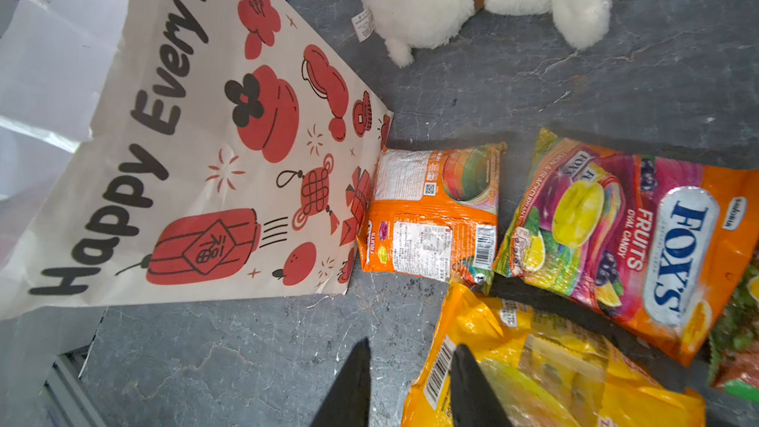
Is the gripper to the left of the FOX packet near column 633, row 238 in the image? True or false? true
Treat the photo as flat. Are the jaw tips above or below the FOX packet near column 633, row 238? below
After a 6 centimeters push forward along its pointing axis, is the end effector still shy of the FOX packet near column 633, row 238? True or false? true
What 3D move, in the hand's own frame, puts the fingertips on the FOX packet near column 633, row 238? right by 17.0 centimeters, down by 5.4 centimeters, forward by 12.5 centimeters
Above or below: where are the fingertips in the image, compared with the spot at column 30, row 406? above
